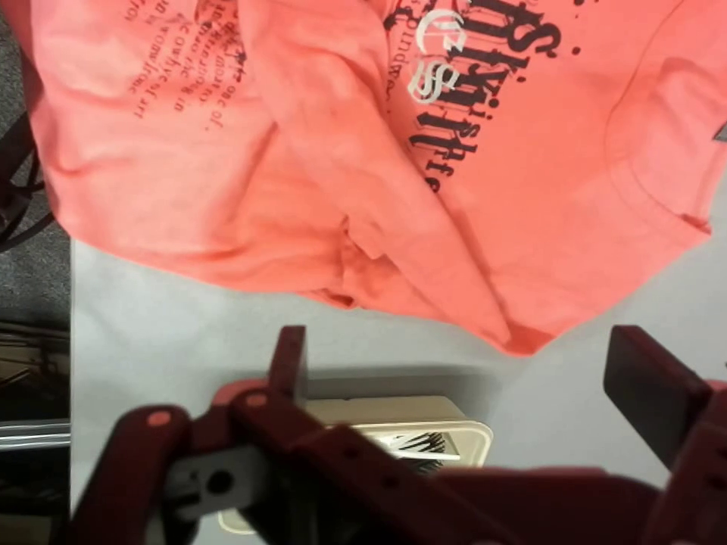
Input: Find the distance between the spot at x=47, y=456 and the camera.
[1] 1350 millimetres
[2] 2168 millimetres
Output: [1]
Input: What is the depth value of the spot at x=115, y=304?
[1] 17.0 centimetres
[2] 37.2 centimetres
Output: [2]
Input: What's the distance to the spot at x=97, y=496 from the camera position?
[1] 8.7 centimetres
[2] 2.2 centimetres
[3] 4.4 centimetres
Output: [1]
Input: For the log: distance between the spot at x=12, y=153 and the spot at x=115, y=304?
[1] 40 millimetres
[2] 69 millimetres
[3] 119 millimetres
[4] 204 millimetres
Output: [3]
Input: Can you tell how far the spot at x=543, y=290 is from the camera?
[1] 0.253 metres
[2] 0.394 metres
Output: [2]
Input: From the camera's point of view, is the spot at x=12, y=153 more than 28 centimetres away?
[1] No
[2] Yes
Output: [2]
